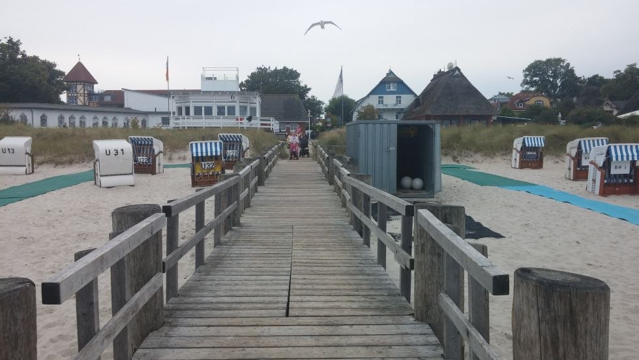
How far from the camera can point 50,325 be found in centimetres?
508

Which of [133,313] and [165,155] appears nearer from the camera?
[133,313]

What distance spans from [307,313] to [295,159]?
61.1 feet

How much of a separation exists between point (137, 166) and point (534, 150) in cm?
1755

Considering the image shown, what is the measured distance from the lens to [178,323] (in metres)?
3.95

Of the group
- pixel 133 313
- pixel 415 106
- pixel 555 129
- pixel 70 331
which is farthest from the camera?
pixel 415 106

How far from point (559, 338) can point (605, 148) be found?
1442 cm

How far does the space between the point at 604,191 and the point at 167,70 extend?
32.6m

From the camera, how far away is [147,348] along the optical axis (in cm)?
346

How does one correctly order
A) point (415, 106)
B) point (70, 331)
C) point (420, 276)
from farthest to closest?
point (415, 106), point (70, 331), point (420, 276)

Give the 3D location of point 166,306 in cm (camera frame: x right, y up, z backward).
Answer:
(-140, -115, -434)

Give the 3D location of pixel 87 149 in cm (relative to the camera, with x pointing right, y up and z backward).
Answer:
(-1132, 146, -2308)

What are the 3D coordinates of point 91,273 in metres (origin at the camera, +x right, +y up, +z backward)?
(-1.17, -0.48, -2.42)

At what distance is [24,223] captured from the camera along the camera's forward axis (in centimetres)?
988

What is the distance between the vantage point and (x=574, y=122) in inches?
1758

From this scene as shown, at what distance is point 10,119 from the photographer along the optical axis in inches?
1364

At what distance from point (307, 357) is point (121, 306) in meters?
1.30

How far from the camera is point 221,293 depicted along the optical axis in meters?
4.70

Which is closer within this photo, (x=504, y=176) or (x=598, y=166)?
(x=598, y=166)

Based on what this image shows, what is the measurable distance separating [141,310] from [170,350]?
16.0 inches

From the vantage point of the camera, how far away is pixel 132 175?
50.3ft

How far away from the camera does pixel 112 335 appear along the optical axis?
267cm
